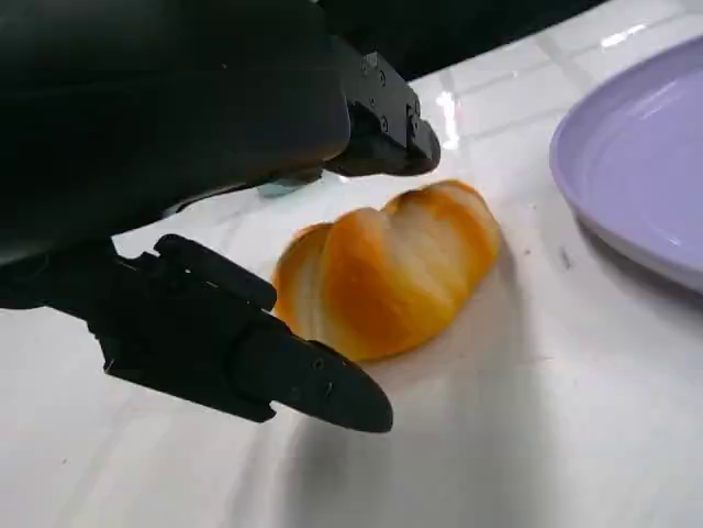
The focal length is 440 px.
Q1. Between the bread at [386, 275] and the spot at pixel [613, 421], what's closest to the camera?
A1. the spot at pixel [613, 421]

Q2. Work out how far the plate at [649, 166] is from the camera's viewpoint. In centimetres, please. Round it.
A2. 19 cm

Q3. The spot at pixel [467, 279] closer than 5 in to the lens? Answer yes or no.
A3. no

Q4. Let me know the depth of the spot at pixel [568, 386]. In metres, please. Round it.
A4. 0.14 m

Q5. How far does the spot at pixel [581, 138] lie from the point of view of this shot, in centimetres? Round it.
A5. 20 cm

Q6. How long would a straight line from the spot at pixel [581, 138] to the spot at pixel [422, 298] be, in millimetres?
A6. 118 mm

